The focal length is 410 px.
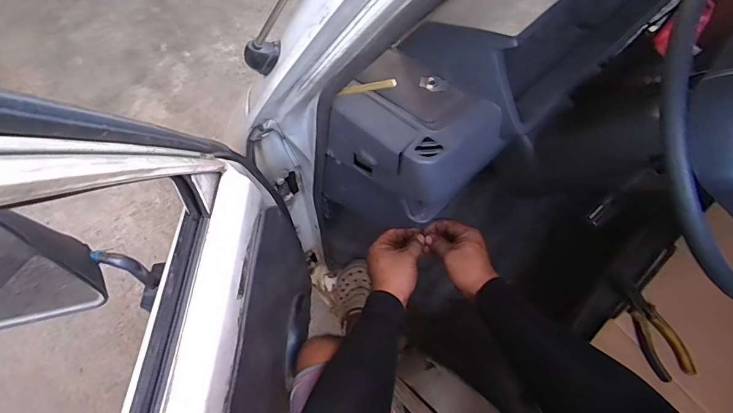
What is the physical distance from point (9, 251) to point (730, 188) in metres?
1.678

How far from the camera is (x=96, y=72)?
1.771 m

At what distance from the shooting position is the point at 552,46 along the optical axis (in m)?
0.561

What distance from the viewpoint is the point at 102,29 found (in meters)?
1.918

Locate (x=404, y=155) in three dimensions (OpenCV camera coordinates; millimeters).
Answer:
(41, -56, 450)

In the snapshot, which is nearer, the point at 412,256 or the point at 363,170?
the point at 363,170

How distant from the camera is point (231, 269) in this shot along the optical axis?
38.9 cm

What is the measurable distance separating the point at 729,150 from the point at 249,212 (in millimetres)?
539

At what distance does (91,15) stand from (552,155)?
85.88 inches

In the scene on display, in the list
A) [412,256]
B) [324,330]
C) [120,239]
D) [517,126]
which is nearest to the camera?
[517,126]

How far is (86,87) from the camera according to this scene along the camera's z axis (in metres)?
1.768

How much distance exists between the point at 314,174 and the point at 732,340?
0.790 meters

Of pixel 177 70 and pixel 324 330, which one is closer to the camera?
pixel 324 330

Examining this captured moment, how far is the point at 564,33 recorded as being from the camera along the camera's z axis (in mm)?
578

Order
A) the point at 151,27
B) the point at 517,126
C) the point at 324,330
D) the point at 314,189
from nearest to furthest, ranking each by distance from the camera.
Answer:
the point at 517,126 < the point at 314,189 < the point at 324,330 < the point at 151,27

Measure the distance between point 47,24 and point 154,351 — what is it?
226.0 centimetres

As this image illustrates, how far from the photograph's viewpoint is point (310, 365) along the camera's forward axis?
57.6 cm

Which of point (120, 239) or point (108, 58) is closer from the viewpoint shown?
point (120, 239)

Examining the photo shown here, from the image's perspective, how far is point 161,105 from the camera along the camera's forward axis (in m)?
1.790

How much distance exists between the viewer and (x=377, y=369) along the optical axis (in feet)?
1.809

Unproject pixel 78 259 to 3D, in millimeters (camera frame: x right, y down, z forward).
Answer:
(-229, 42, 327)

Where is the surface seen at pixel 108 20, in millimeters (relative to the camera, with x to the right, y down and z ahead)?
(-1202, -866, 1919)

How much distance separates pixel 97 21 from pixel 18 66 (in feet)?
1.274
